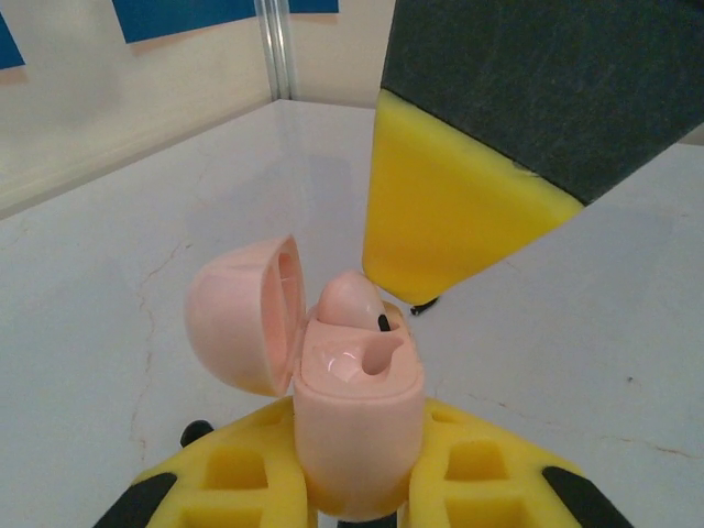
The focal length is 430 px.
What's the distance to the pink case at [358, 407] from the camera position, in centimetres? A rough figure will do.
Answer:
6cm.
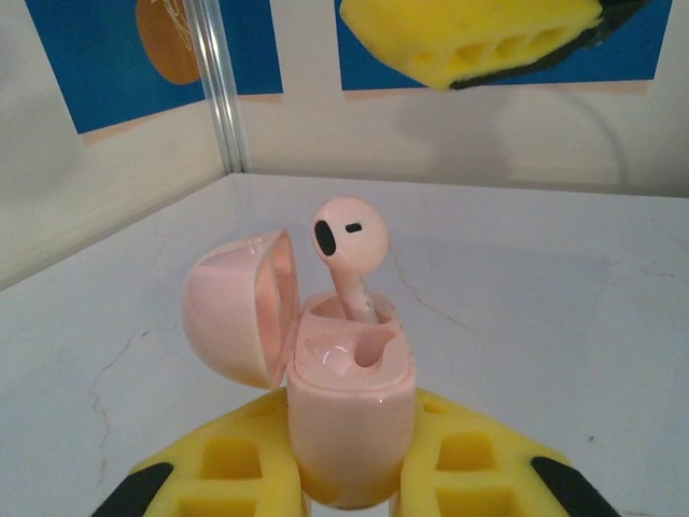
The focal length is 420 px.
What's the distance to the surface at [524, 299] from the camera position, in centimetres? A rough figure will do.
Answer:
35cm.
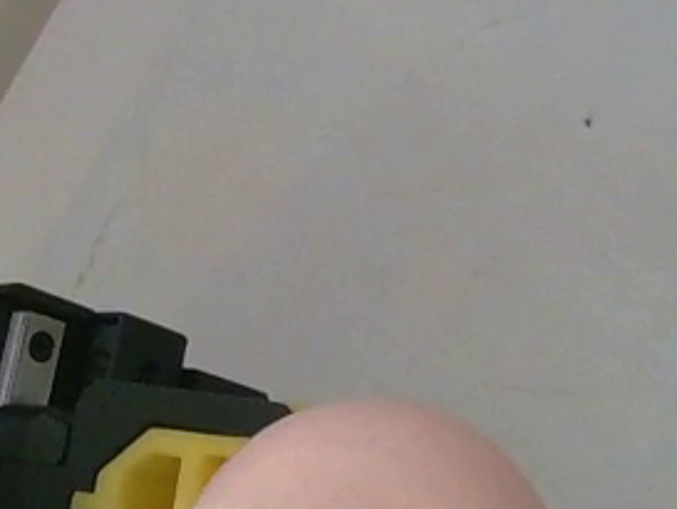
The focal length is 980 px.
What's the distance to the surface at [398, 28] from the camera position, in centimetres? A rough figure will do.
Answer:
42cm.
